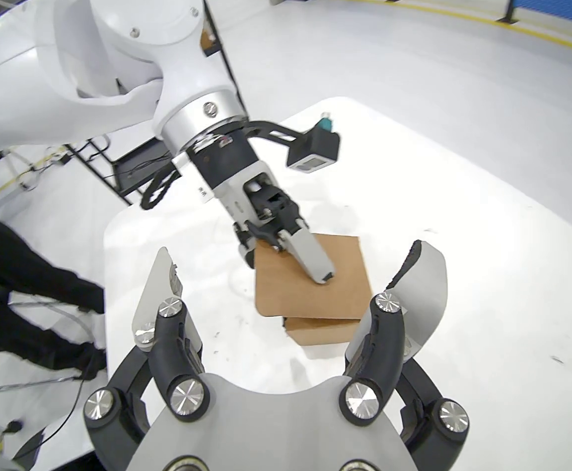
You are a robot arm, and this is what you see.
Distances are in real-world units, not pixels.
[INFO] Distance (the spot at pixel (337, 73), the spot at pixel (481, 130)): 111.9 centimetres
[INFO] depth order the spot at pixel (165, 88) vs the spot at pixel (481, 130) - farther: The spot at pixel (481, 130)
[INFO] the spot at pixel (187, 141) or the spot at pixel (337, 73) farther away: The spot at pixel (337, 73)
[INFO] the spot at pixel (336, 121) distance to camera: 47.0 centimetres
